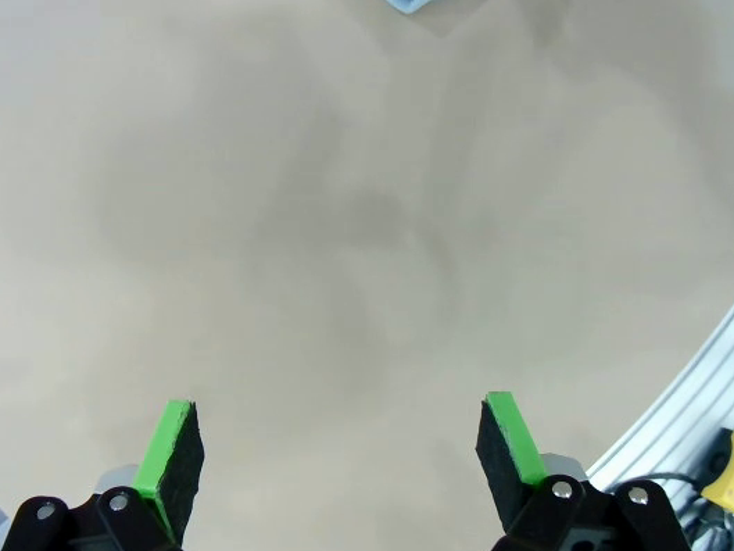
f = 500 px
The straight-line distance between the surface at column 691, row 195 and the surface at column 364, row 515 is 31.5 cm.
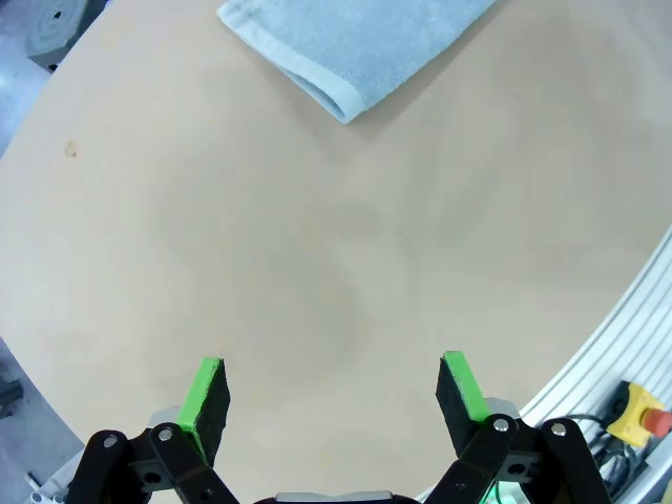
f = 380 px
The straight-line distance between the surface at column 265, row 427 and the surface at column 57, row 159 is 34.5 cm.
